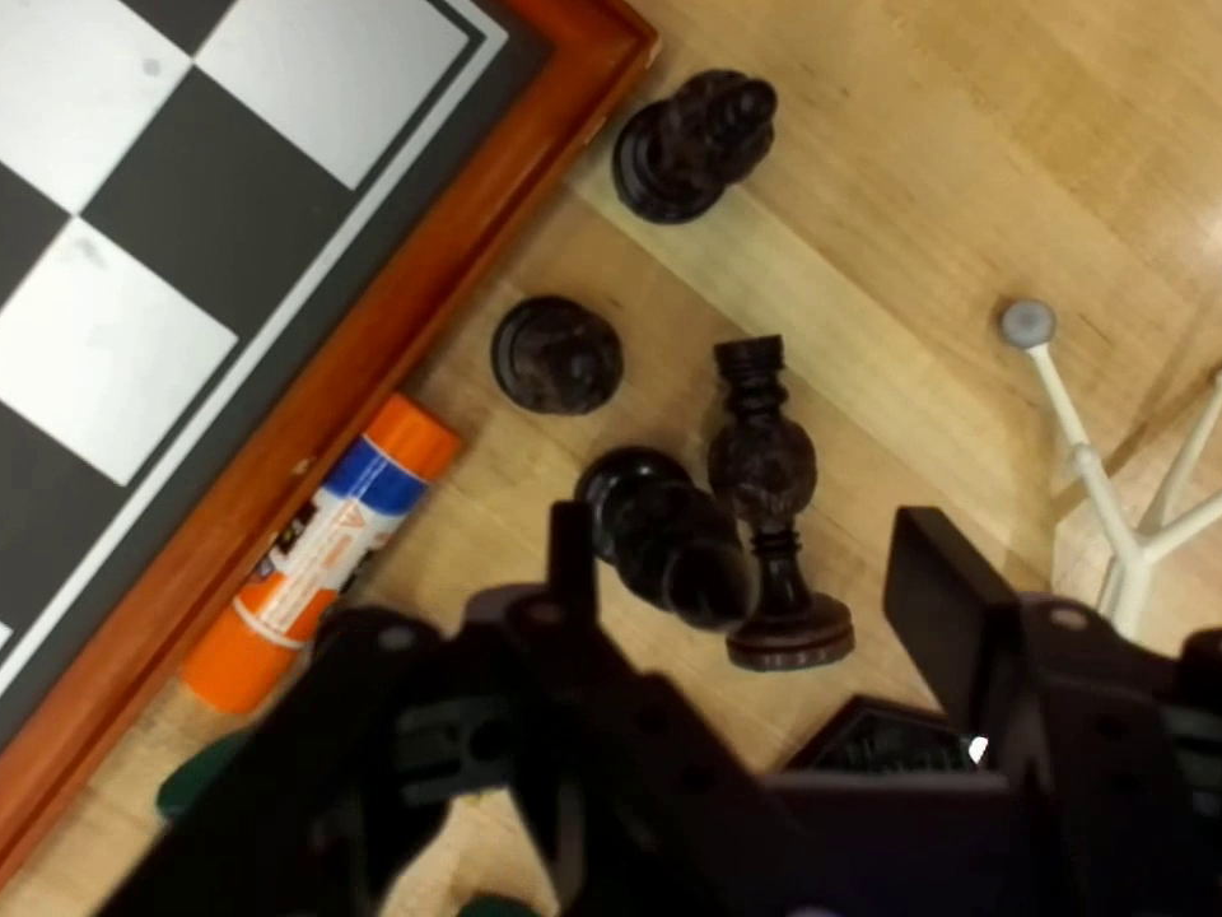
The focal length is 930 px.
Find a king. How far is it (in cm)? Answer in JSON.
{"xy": [663, 530], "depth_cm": 17.7}
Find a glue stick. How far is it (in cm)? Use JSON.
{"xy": [315, 549], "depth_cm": 20.7}
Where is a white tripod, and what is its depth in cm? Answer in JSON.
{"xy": [1104, 497], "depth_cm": 22.7}
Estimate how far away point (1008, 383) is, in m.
0.243
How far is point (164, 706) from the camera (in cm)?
22.5
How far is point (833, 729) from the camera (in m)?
0.246
